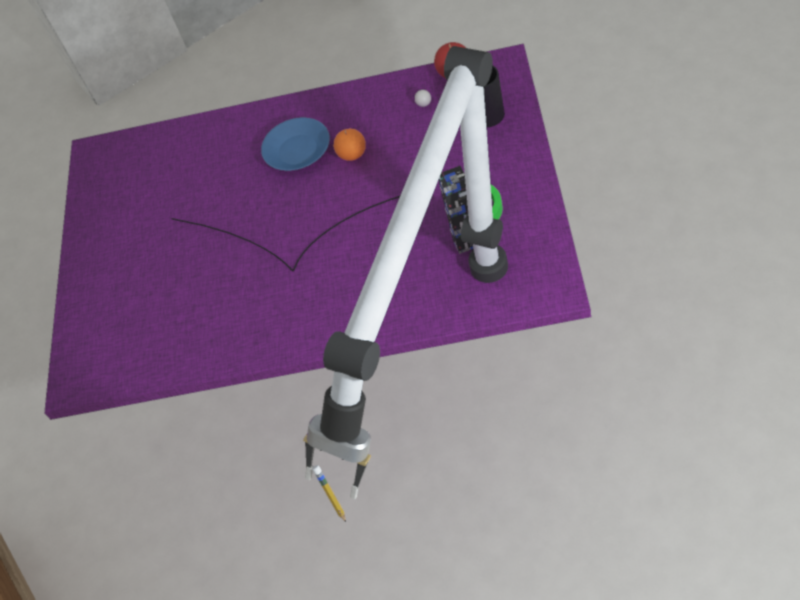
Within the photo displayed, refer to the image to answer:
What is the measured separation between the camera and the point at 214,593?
2532mm

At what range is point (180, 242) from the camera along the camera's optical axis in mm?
2152

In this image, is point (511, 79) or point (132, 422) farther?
point (132, 422)

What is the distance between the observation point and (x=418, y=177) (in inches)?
60.25

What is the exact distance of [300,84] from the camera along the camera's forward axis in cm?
344.9

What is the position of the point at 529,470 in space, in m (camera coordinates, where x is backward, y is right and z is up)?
(-2.559, 0.303, -0.399)

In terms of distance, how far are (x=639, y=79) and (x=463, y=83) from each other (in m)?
1.731

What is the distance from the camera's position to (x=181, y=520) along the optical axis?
8.710ft

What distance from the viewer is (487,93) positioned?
2097 millimetres

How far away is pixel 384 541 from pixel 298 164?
2.979ft

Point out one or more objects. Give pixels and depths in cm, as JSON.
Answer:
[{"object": "plate", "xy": [295, 144], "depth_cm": 224.0}]

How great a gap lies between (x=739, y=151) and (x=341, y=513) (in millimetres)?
1854

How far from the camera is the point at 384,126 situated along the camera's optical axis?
7.308 feet

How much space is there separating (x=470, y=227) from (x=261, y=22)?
6.712 ft

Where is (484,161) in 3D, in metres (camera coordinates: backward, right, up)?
(-1.756, 0.136, 0.223)

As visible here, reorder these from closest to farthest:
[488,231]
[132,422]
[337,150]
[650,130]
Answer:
1. [488,231]
2. [337,150]
3. [132,422]
4. [650,130]

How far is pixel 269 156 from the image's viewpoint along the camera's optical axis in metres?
2.219

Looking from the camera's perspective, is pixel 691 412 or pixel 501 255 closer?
pixel 501 255
